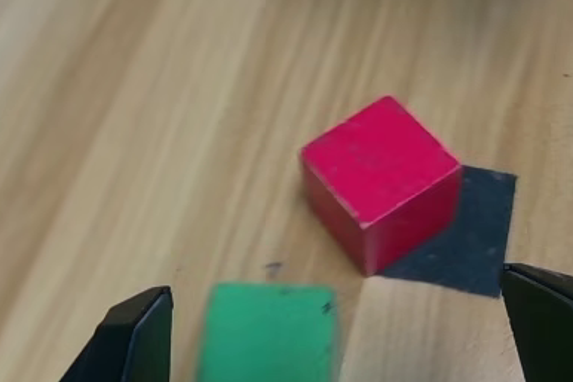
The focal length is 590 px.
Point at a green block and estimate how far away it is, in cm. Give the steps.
Location: (266, 353)
Opposite edges: (200, 353), (338, 362)
Apparent span = sqrt((338 - 200)^2 + (362 - 353)^2) = 138 px
Real span: about 4.2 cm
Distance from the camera = focal length * real span / apparent span = 590 * 4.2 / 138 = 18.0 cm
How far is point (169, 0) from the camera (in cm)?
29.9
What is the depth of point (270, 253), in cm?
22.9
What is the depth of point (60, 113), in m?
0.28
